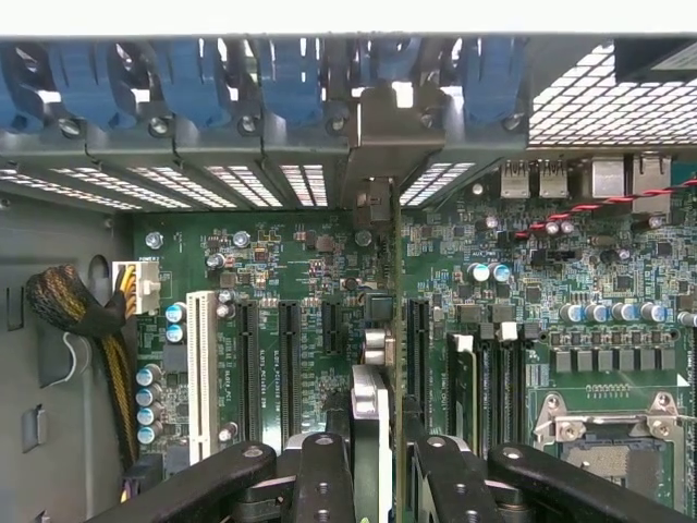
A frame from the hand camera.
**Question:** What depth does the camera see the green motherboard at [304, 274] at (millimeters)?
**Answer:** 208 millimeters or so.

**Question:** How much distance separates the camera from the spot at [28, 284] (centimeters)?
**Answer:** Estimated at 13.7 centimeters.

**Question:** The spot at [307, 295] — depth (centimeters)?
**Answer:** The depth is 20.8 centimeters.

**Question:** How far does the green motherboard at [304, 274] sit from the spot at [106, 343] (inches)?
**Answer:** Estimated: 3.6 inches.

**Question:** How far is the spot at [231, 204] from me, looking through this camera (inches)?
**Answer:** 7.2 inches or so.

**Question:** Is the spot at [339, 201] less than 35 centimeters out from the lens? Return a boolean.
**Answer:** True

